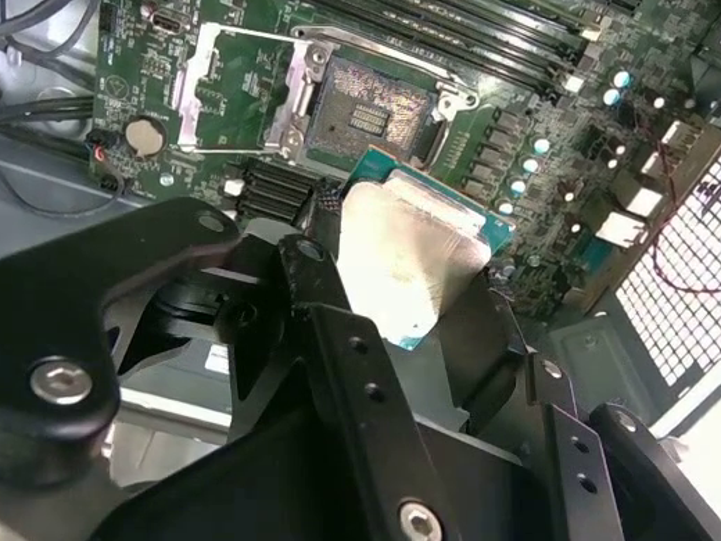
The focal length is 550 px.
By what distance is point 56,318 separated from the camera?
0.069 m

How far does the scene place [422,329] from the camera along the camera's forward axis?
0.149m

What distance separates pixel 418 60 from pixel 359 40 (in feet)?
0.101

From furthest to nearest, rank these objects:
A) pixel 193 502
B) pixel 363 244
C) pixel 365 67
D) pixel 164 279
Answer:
pixel 365 67 > pixel 363 244 > pixel 164 279 > pixel 193 502

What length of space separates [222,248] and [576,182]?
0.264 meters

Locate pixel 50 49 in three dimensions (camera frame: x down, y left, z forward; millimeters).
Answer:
(-119, 167, 299)

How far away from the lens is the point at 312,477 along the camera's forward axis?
0.232 ft

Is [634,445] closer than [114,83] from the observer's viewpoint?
Yes

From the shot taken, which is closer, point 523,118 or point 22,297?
point 22,297

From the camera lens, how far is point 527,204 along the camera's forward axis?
32.4 cm

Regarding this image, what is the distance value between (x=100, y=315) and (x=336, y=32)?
238 mm

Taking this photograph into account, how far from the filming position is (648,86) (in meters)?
0.284

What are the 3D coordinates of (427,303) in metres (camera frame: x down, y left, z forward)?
(0.009, -0.018, 0.147)

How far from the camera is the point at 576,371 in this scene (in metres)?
0.290

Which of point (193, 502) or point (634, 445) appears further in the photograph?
point (634, 445)

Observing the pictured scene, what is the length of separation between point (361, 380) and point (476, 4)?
24.0 centimetres

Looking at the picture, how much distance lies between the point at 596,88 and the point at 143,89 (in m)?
0.238

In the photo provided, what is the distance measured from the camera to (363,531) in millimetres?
60

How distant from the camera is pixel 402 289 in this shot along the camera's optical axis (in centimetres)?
14.6

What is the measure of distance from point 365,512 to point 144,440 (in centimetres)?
39.4

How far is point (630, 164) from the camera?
30.2 cm

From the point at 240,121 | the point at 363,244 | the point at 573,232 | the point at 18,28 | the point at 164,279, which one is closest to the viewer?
the point at 164,279

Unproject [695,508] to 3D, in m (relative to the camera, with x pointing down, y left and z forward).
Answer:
(0.040, -0.056, 0.089)
